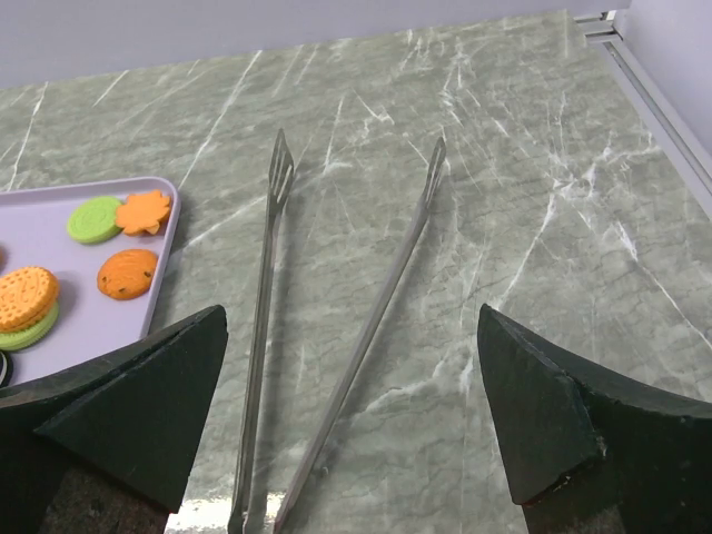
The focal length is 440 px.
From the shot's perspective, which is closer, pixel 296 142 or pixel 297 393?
pixel 297 393

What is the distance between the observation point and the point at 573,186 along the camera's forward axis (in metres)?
0.315

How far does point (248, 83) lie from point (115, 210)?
18.7cm

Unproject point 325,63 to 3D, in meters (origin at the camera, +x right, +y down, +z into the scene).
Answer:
(-0.039, -0.202, 0.439)

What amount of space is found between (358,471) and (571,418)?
0.168 metres

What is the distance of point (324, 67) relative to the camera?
437 millimetres

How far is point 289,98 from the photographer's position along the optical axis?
0.413 metres

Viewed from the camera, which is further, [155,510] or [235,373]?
[235,373]

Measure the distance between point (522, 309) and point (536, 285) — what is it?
21mm

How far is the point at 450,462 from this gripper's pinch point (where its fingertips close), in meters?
0.119

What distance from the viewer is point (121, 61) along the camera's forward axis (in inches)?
18.56

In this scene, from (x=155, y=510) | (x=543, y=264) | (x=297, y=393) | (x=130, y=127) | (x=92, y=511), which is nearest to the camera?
(x=92, y=511)

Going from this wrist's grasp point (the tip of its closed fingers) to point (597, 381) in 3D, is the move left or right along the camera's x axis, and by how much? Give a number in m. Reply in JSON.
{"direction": "right", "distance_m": 0.051}

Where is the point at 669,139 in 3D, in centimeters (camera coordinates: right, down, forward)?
(23.8, -9.8, 33.8)

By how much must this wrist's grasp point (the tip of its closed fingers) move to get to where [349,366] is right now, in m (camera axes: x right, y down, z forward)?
(-0.003, 0.041, 0.106)

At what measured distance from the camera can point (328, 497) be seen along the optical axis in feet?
0.715

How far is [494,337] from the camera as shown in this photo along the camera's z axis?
0.129 metres

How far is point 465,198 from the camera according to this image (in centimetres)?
32.0

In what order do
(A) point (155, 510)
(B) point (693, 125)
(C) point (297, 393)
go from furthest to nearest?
(B) point (693, 125)
(C) point (297, 393)
(A) point (155, 510)

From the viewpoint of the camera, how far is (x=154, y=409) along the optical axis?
0.332 feet

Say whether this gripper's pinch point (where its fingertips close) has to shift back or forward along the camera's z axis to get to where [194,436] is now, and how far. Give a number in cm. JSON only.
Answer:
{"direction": "back", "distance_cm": 2.5}

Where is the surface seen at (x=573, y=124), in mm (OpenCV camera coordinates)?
(170, -114, 353)

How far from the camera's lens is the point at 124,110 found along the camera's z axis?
431 mm

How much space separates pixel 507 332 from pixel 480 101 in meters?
0.315

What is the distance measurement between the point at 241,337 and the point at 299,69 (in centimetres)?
29.3

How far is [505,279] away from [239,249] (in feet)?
0.604

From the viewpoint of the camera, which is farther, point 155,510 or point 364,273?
point 364,273
